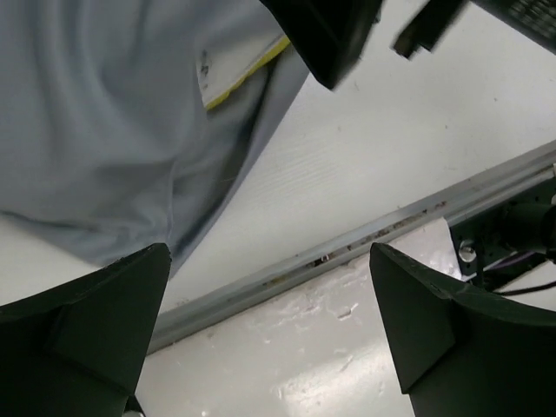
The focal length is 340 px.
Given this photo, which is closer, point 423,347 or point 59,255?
point 423,347

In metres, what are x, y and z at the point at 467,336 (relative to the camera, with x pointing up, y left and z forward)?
(-0.027, -0.041, 0.074)

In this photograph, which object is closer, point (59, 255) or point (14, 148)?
point (14, 148)

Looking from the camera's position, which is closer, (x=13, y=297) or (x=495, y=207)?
(x=13, y=297)

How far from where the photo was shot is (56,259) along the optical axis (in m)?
0.308

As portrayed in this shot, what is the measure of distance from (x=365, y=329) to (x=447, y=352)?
0.349m

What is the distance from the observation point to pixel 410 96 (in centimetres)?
41.3

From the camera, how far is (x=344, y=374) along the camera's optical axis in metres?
0.403

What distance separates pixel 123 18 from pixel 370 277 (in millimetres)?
348

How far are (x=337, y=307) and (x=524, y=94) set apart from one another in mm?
392

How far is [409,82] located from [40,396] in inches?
17.46

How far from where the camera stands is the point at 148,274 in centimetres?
13.1

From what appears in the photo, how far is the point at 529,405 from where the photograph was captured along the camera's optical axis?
0.061 meters

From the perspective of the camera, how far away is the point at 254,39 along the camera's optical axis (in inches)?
12.06

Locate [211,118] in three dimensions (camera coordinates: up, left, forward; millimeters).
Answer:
(92, 68, 336)

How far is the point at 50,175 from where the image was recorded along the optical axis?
0.231 metres

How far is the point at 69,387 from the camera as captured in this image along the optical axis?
0.082 m

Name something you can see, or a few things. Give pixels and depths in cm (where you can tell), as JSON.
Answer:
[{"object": "yellow band", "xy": [252, 71]}, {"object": "grey pillowcase", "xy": [95, 130], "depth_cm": 22.5}, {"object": "pillow", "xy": [243, 55]}]
